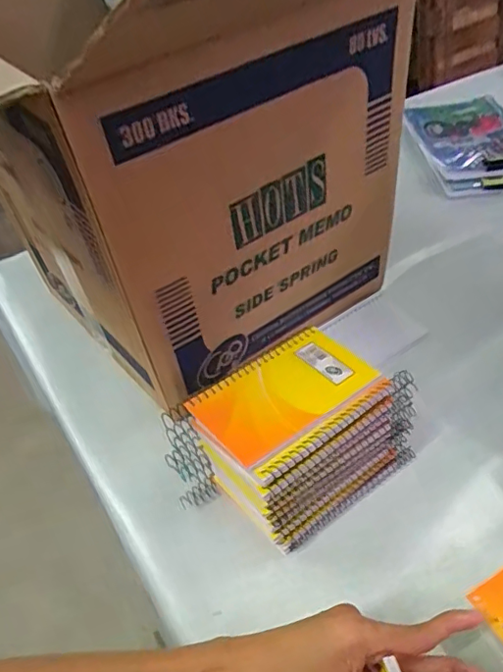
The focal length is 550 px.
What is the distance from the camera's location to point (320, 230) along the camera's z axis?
536 mm

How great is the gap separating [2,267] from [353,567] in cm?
63.5

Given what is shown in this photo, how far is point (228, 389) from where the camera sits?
427 mm

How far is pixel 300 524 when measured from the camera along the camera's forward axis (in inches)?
16.27

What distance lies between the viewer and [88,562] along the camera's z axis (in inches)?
52.19

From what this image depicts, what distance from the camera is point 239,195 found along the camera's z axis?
45.8 cm

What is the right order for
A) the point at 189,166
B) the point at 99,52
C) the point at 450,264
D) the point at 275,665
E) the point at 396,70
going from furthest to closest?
the point at 450,264, the point at 396,70, the point at 189,166, the point at 99,52, the point at 275,665

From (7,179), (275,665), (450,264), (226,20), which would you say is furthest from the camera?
(450,264)

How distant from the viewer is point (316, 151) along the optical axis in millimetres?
488

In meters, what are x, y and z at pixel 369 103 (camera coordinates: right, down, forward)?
(0.102, -0.189, 0.500)

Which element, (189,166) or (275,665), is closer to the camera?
(275,665)

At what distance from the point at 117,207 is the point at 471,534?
1.206 ft

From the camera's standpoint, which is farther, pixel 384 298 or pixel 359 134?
pixel 384 298

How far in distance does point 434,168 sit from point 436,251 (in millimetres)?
185

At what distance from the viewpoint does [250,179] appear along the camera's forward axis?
457 mm

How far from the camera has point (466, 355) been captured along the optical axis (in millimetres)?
566

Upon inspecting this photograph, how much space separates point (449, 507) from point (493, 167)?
0.558 m

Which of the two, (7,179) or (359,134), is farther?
(7,179)

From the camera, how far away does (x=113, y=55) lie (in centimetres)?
33.7

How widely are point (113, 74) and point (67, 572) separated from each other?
4.191 feet

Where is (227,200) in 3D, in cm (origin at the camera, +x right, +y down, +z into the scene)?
(-1.6, -9.9, 45.3)

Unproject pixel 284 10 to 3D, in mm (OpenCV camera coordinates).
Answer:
(25, -206, 405)

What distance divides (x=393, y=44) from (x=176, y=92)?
0.677ft
